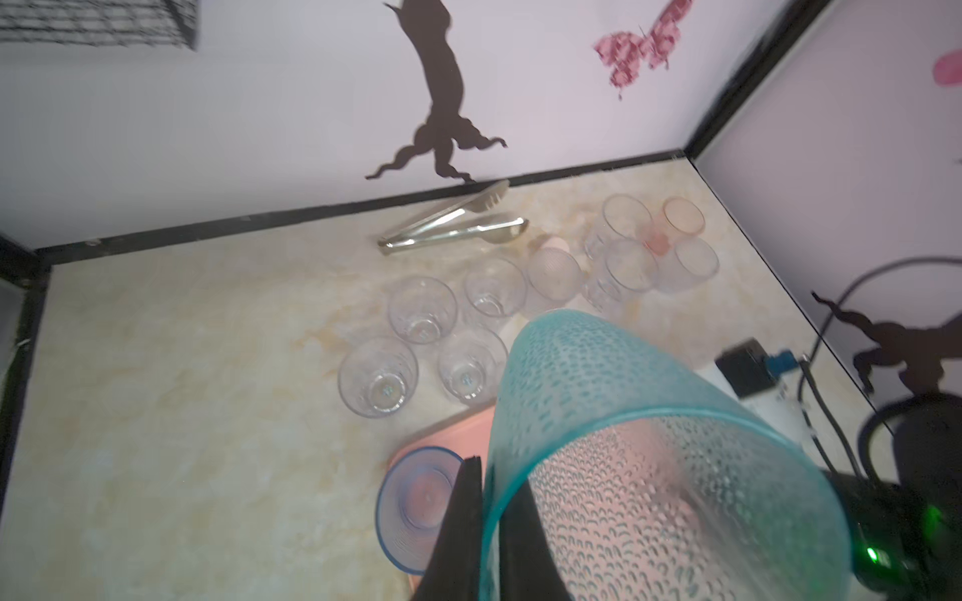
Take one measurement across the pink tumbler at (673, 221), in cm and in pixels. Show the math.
Actual size ≈ 10.5 cm
Edge pixels: (644, 239), (697, 208)
Apparent size = √((697 − 644)² + (239 − 208)²) = 61 px
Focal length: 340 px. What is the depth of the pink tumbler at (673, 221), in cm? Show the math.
Distance = focal length × actual size ÷ apparent size = 340 × 10.5 ÷ 61 = 58.5 cm
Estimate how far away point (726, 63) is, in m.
0.65
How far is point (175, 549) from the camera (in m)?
0.34
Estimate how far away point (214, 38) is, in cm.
35.1
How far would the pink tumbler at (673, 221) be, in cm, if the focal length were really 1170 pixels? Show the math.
Distance = focal length × actual size ÷ apparent size = 1170 × 10.5 ÷ 61 = 201.4 cm
